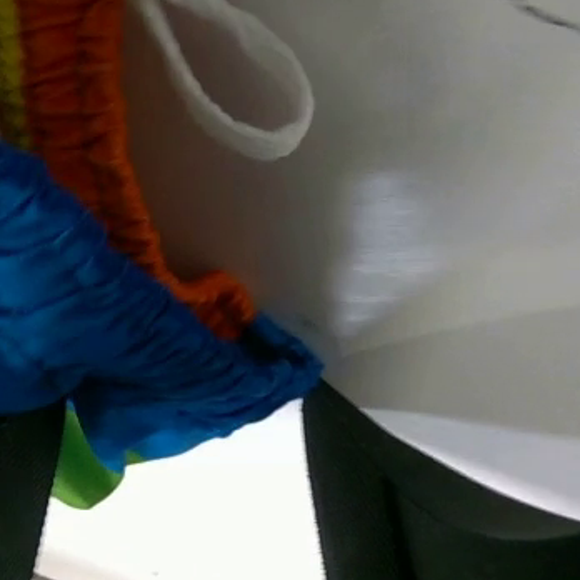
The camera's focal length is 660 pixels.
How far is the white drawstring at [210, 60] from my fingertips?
Something like 2.9 in.
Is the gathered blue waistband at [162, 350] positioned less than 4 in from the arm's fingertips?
yes
